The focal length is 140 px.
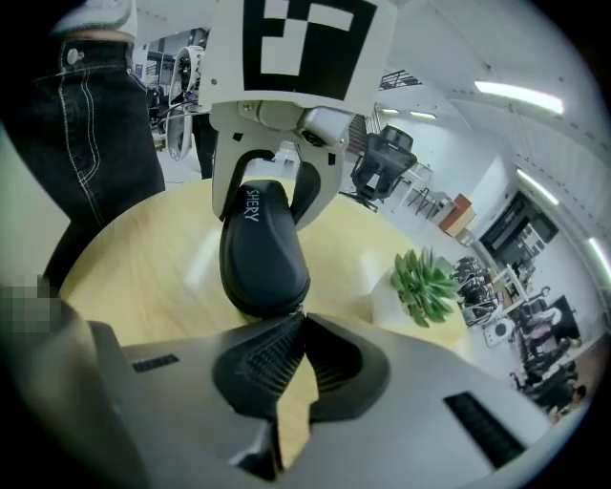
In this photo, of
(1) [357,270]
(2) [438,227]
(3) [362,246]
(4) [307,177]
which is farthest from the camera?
(2) [438,227]

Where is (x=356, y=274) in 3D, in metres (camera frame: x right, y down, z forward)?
(0.067, 0.043, 0.176)

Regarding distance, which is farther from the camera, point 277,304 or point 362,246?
point 362,246

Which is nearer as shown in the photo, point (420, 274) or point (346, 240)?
point (420, 274)

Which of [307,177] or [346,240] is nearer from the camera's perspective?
[307,177]

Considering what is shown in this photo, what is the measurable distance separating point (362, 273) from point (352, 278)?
1.8 cm

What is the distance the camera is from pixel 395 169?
3.907 ft

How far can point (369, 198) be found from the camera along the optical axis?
1513 millimetres

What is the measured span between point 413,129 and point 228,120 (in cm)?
570.8

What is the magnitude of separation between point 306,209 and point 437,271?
132 mm

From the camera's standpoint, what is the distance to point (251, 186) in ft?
0.466

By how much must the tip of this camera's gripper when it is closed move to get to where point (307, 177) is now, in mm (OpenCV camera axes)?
(10, -115, 27)

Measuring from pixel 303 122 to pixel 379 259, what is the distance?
0.201 meters

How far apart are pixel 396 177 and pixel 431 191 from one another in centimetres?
205.9

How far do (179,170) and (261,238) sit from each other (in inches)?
98.54

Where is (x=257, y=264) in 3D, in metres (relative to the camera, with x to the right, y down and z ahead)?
(-0.033, 0.016, 0.096)

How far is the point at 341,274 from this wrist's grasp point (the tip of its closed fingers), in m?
0.084

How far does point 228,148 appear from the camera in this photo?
0.091m

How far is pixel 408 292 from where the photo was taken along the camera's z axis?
97 mm

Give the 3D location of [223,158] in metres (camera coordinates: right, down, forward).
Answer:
(-0.063, -0.065, 0.095)

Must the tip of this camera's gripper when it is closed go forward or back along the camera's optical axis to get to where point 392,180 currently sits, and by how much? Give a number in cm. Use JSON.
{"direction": "forward", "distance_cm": 120.1}

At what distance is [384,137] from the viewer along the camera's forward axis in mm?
1039

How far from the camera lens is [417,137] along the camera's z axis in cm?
311.8

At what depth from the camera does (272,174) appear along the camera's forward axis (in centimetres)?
190.9

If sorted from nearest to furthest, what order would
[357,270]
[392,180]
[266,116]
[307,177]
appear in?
1. [266,116]
2. [307,177]
3. [357,270]
4. [392,180]

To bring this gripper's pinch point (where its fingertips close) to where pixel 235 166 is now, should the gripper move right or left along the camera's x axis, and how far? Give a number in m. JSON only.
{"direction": "left", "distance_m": 0.049}

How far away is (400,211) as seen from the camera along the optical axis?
2.447 m
